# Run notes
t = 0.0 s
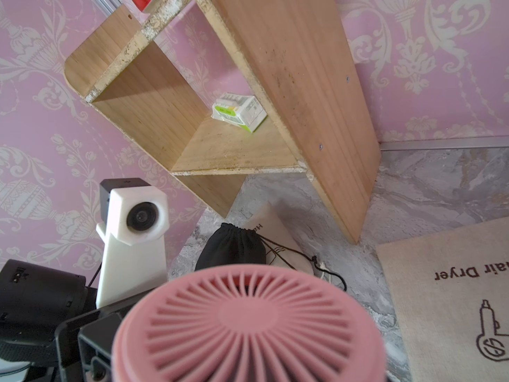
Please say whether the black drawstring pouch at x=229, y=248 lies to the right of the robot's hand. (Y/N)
N.
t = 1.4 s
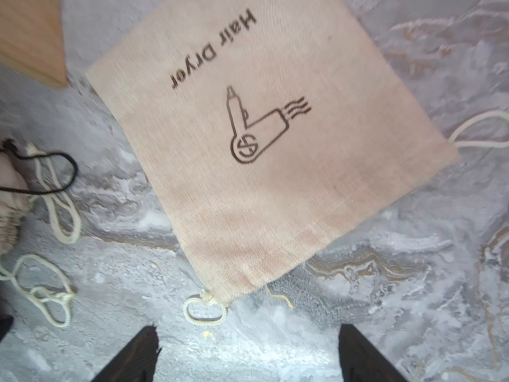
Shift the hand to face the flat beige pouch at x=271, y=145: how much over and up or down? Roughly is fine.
Centering the claw on the flat beige pouch at x=271, y=145 means moving it 21 millimeters right and 42 millimeters up.
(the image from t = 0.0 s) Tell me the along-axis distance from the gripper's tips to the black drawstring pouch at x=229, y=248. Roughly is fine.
The black drawstring pouch at x=229, y=248 lies ahead of the gripper tips, along the gripper axis, by 284 millimeters.
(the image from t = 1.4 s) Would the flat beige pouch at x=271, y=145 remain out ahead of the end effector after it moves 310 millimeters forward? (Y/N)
N.
